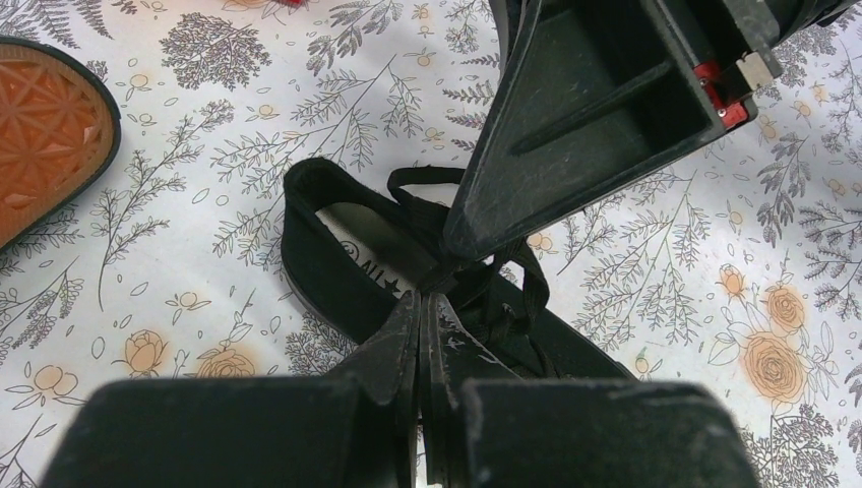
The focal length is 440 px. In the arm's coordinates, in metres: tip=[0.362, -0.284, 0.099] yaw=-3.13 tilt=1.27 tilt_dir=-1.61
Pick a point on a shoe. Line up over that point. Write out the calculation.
Shoe: pixel (58, 106)
Spot straight below the gripper: (400, 346)
Error right in the picture ≈ -0.158 m
Error up in the picture ≈ 0.089 m
Picture right, in the arm's axes = (cos(yaw), sin(yaw)) = (cos(-3.13), sin(-3.13)) = (-1.000, -0.012)
Picture up, in the arm's axes = (-sin(yaw), cos(yaw)) = (0.012, -1.000)
Move = error right · picture right + error up · picture up = -0.158 · (-1.000, -0.012) + 0.089 · (0.012, -1.000) = (0.159, -0.087) m
Target = tip + move = (0.362, -0.284) + (0.159, -0.087) = (0.521, -0.371) m
Distance to move = √(0.159² + (-0.087)²) = 0.181 m
Lined up before moving (within 0.02 m)? 0.181 ≥ 0.02, so no
